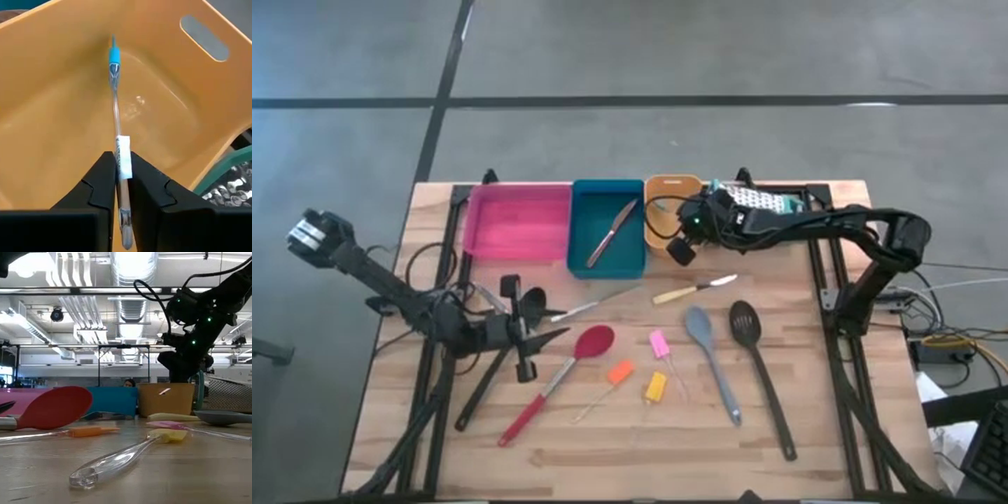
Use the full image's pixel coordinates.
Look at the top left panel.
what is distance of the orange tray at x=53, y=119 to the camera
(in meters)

Around 0.180 meters.

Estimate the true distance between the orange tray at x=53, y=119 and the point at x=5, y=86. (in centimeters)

Around 4.7 centimeters.

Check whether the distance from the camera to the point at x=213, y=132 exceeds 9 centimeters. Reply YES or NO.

YES.

